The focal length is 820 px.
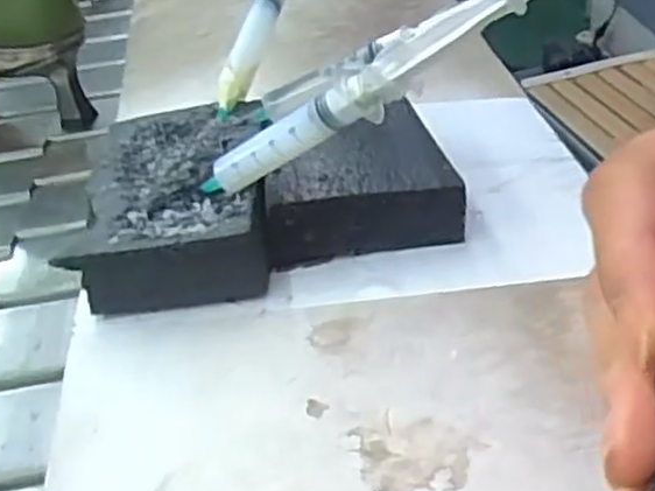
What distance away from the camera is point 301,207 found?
0.358 metres

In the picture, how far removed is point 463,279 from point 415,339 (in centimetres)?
4.3

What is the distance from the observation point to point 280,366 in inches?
12.74

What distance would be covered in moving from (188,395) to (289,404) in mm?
40

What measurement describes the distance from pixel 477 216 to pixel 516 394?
114mm

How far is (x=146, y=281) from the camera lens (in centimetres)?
34.9

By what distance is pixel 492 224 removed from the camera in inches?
15.05

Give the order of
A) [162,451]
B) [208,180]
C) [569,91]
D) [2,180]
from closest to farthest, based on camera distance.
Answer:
1. [162,451]
2. [208,180]
3. [2,180]
4. [569,91]

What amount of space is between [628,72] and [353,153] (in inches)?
32.59

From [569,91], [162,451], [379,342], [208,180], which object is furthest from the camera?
[569,91]

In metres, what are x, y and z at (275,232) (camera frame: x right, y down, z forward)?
(-0.023, -0.006, 0.364)

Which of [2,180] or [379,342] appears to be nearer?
[379,342]

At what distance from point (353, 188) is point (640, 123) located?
2.787 ft

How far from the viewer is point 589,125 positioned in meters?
1.078

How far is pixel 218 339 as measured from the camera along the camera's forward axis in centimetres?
34.1

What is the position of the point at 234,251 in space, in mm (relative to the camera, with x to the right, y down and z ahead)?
(-38, 2, 341)

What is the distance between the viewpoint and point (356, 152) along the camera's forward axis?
38.1cm

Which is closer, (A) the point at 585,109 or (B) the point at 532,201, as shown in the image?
(B) the point at 532,201

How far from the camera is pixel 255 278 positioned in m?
0.351

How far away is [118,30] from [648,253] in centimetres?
72.5

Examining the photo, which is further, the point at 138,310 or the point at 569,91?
the point at 569,91

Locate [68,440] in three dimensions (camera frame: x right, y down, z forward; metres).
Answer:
(-0.093, 0.070, 0.307)

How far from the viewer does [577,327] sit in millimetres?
323
